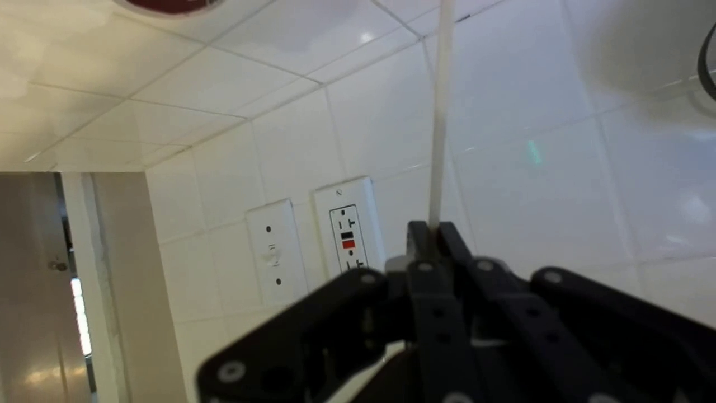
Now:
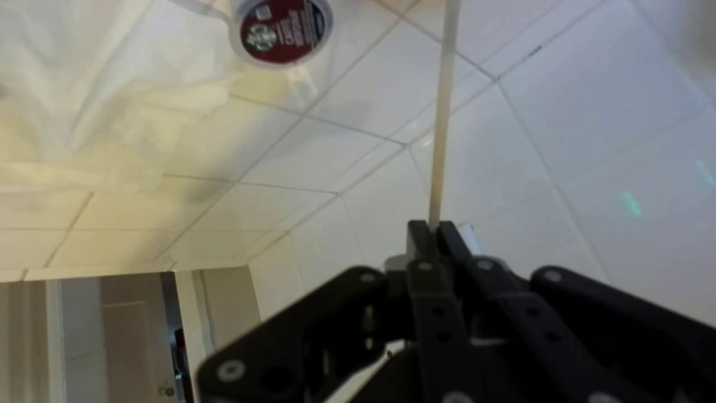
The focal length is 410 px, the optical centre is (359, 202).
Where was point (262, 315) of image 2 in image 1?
[156, 226]
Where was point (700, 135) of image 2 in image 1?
[577, 142]
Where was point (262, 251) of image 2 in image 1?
[160, 160]
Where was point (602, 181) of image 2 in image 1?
[490, 165]
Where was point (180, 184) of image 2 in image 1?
[54, 94]
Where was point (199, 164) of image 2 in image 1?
[78, 78]
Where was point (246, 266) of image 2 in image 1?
[142, 173]
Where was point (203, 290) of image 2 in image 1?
[92, 188]
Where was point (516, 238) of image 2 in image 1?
[409, 200]
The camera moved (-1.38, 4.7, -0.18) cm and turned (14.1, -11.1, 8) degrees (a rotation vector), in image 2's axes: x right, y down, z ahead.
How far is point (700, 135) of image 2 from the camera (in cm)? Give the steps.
In image 1: (577, 142)
Lens distortion: small
With the camera's turn undone = (577, 142) rotated by (-14.1, 11.1, -8) degrees = (682, 203)
Disparity in y = 203 - 135 = 68 px
Pixels from centre = 203 - 202 = 1 px
Depth = (focal length * move down - pixels from centre * move ahead) / disparity = (410 * 4.7 - 1 * (-0.18)) / 68 = (1927 - (-0.18)) / 68 = 1927.18 / 68 = 28.3 cm
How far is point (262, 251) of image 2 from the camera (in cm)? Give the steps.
In image 1: (160, 160)
Lens distortion: small
With the camera's turn undone = (160, 160) rotated by (-14.1, 11.1, -8) degrees = (252, 282)
Disparity in y = 282 - 251 = 31 px
Pixels from centre = 282 - 202 = 80 px
Depth = (focal length * move down - pixels from centre * move ahead) / disparity = (410 * 4.7 - 80 * (-0.18)) / 31 = (1927 - (-14.4)) / 31 = 1941.4 / 31 = 62.6 cm
